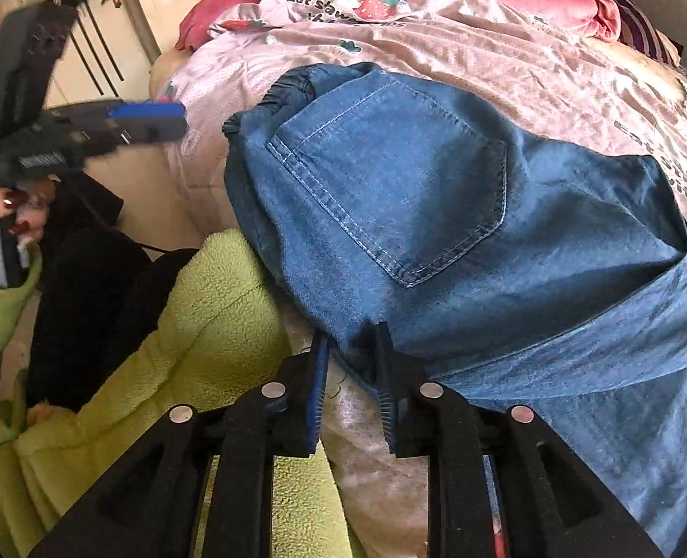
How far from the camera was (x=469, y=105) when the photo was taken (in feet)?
0.517

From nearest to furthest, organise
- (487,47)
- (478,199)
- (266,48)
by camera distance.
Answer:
(478,199)
(487,47)
(266,48)

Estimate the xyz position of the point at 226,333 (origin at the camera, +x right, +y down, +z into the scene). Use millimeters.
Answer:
(-51, 24, 123)

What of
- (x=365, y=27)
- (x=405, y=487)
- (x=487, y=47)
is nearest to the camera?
(x=405, y=487)

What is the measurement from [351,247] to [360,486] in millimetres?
123

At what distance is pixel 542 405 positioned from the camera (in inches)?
4.07

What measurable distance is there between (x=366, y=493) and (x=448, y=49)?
42.1 cm

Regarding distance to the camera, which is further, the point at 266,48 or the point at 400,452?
the point at 266,48

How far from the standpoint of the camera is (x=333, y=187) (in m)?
0.143

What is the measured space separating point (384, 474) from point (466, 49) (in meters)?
0.416

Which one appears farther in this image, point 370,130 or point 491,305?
point 370,130

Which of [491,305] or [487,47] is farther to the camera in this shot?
[487,47]

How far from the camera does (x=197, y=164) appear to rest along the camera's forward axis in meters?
0.259

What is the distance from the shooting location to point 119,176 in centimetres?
124.4

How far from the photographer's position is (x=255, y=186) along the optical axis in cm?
13.6

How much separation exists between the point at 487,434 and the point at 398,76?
0.204 m

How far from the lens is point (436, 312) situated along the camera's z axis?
0.126 metres

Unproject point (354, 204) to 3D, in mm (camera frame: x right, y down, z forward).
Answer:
(5, -36, 142)

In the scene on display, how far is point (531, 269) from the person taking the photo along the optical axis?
0.392 feet

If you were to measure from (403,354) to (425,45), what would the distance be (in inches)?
14.33

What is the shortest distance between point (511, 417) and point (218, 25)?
0.588 metres

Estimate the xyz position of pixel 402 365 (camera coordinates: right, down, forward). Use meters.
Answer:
(0.019, 0.028, 0.094)

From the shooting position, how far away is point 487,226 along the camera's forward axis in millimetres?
131
